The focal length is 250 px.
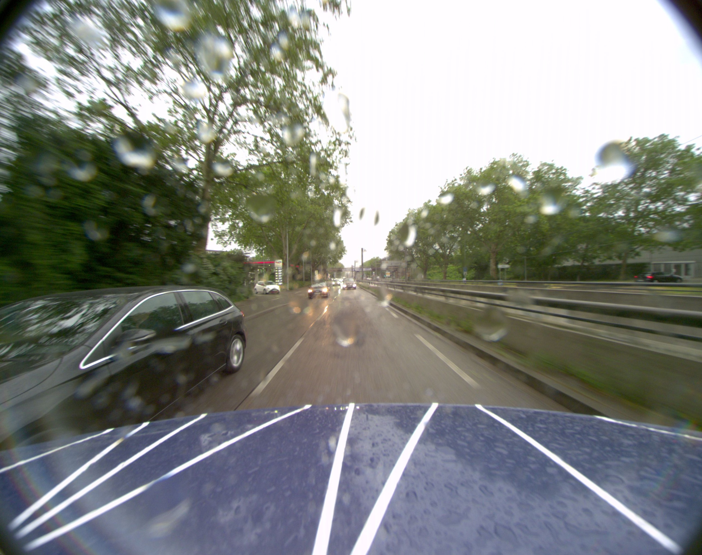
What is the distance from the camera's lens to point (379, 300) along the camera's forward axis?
17.5 meters

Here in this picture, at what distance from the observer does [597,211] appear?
33.0 m

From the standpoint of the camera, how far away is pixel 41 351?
2.90 m

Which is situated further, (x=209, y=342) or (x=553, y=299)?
(x=553, y=299)

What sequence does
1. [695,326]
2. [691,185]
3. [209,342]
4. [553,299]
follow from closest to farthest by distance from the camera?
1. [209,342]
2. [695,326]
3. [553,299]
4. [691,185]

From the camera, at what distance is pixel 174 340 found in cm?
292

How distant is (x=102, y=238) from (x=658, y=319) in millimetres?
19994

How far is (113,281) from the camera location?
9.41 m

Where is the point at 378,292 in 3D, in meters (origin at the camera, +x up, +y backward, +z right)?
(-1.05, -21.71, 2.33)

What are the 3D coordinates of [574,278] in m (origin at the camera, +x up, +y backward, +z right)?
(0.41, -45.86, 41.29)

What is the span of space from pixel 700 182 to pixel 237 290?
41833 millimetres

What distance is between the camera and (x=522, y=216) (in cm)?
3107

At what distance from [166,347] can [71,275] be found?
9.72 metres

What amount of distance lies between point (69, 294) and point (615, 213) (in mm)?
51371

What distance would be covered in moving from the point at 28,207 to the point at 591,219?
4932cm

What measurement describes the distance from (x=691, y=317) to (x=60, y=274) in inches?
776

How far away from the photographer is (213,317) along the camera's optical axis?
3.91 m

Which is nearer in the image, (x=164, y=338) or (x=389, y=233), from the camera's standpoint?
(x=164, y=338)

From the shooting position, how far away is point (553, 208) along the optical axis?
103ft

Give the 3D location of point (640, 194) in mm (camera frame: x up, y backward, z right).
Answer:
(10648, -30698, 35824)

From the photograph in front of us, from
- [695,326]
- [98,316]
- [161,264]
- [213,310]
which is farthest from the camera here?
[161,264]

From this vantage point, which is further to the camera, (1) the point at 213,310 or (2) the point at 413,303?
(2) the point at 413,303

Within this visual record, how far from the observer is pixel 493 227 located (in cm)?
3273
